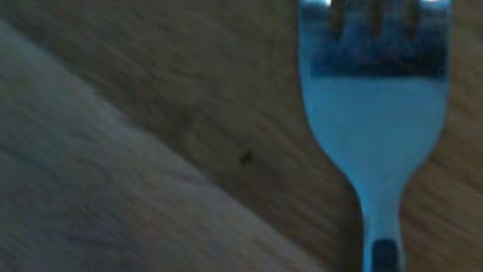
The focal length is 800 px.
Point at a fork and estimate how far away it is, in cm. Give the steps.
Position in the image: (373, 73)
Opposite edges: (302, 90), (447, 94)
Apparent size = √((447 − 302)² + (94 − 90)²) = 145 px
Real size ≈ 2.6 cm
Distance = focal length × real size / apparent size = 800 × 2.6 / 145 = 14.3 cm
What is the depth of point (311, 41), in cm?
14.8
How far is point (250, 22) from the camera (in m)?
0.150
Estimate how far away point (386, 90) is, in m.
0.146
